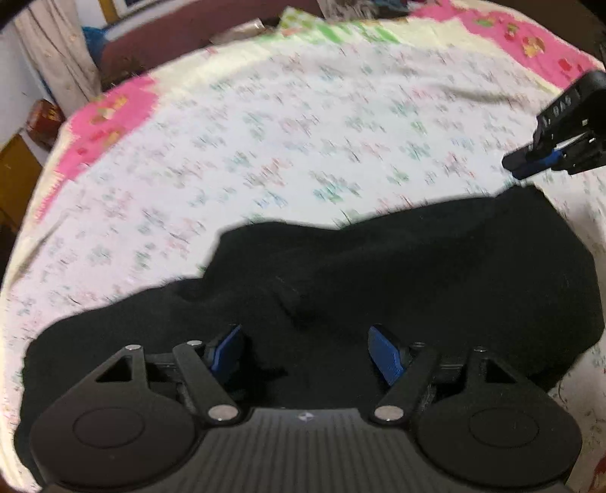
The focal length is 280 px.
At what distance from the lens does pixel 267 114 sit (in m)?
0.377

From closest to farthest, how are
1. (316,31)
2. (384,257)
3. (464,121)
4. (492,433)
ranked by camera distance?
(492,433) < (384,257) < (464,121) < (316,31)

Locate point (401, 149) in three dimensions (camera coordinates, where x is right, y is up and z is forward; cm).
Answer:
(11.3, 13.2, 29.8)

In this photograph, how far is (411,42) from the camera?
0.574 meters

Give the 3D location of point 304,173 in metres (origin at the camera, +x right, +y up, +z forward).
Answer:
(0.000, 0.094, 0.288)

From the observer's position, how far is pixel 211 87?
0.464m

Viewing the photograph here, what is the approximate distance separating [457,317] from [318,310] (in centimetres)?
7.7

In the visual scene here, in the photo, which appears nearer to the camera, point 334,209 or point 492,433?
point 492,433

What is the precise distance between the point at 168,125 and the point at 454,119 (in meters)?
0.472

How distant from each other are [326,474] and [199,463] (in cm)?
2.4

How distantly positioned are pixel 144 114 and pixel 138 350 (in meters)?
0.593

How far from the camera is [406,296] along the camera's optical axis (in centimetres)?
14.4

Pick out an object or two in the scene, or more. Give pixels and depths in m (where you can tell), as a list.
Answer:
- curtain (57, 49)
- black pants (378, 273): 0.146 m
- dark maroon headboard (189, 34): 1.254 m
- floral bedsheet (264, 132): 0.346 m

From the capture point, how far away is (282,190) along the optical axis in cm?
27.6

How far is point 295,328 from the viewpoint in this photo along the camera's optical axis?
0.139 metres

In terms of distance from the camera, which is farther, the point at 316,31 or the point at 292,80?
the point at 316,31

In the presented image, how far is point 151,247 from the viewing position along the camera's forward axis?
0.258 m

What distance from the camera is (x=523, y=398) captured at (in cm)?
5.2
